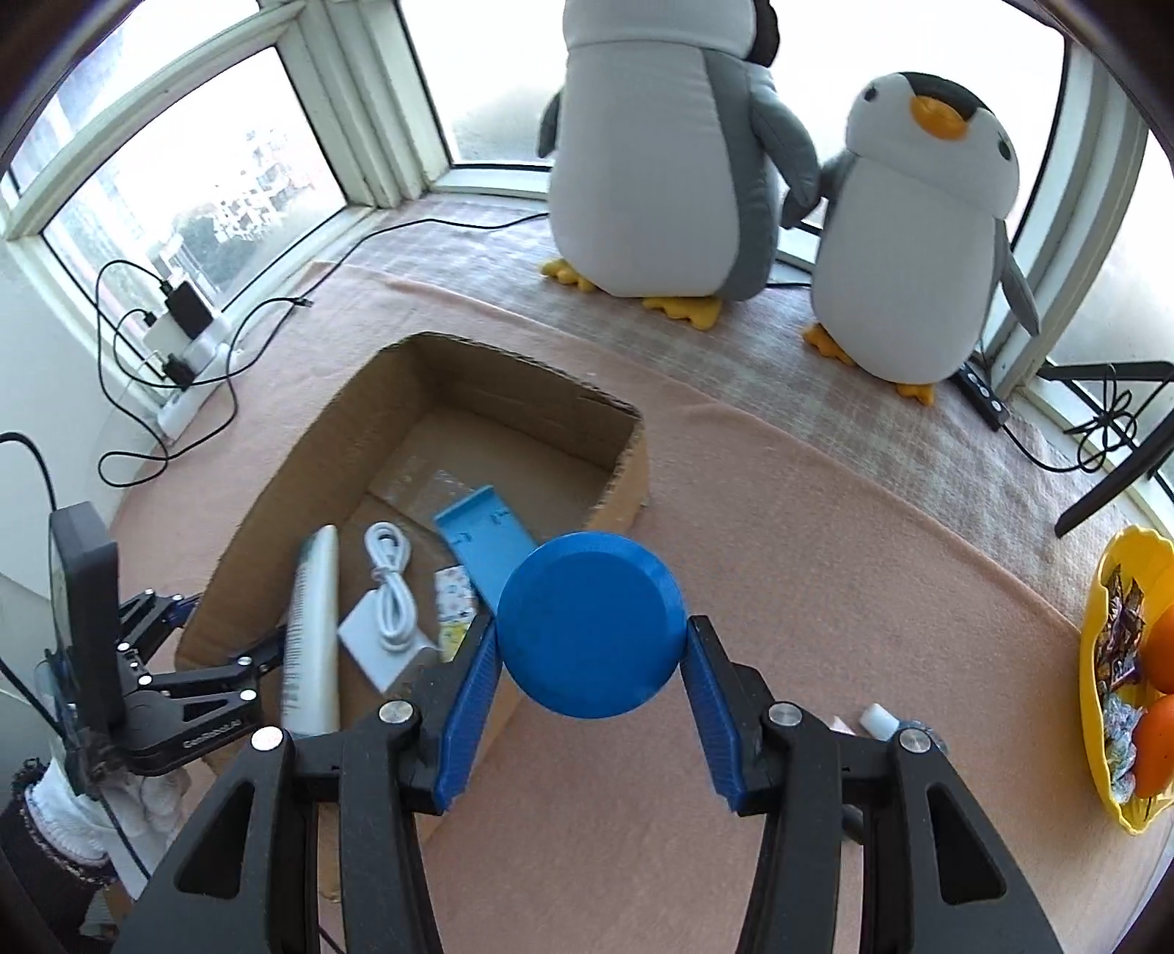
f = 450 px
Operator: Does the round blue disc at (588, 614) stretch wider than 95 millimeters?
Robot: No.
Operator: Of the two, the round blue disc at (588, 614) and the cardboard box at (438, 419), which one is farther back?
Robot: The cardboard box.
